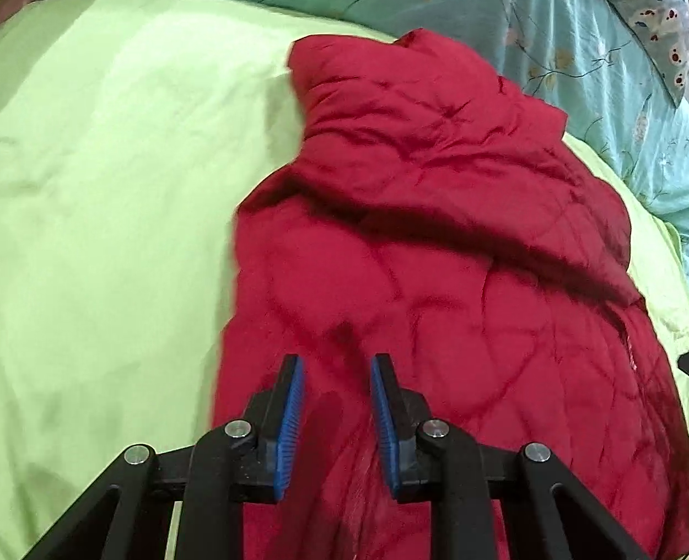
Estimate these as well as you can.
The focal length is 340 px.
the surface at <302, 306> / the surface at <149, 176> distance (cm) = 14.6
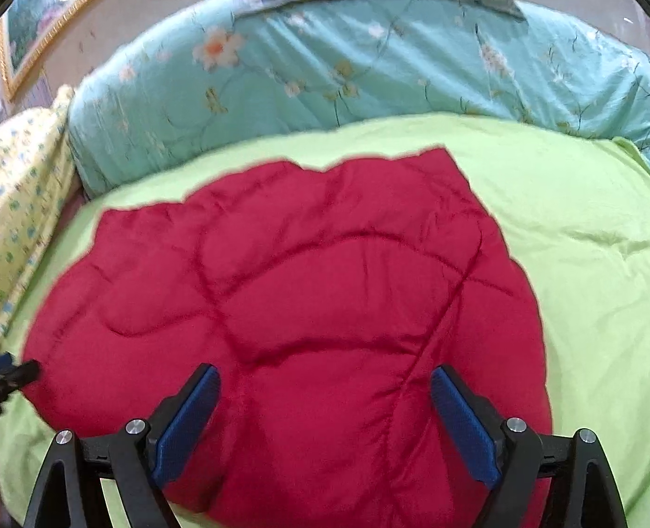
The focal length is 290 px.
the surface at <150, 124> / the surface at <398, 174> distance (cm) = 60.2
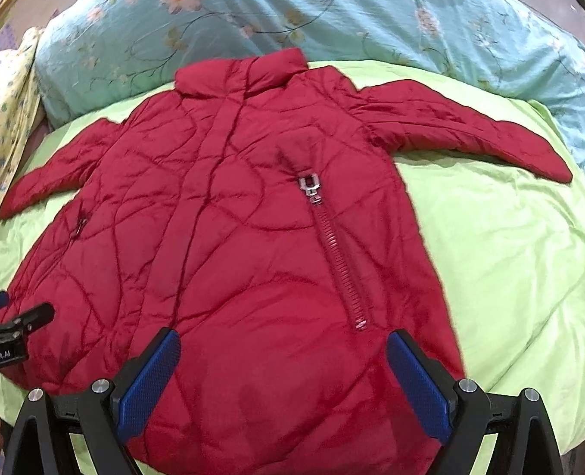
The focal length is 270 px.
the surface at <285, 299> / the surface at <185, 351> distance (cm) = 8.7
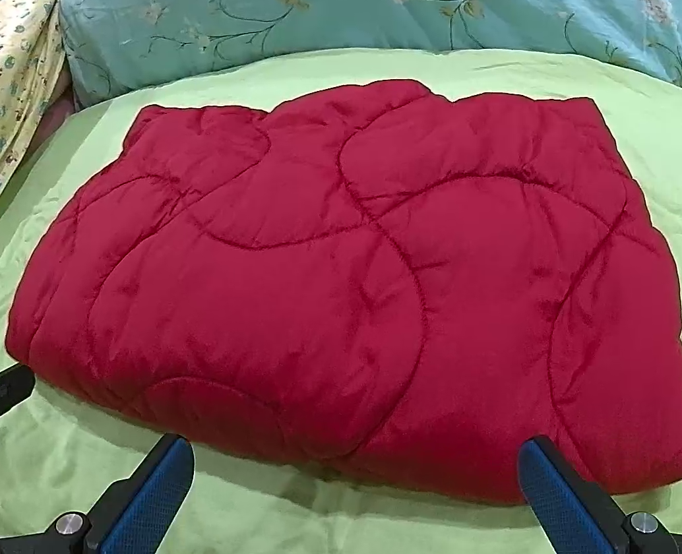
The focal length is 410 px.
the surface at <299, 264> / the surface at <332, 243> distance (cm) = 2.0
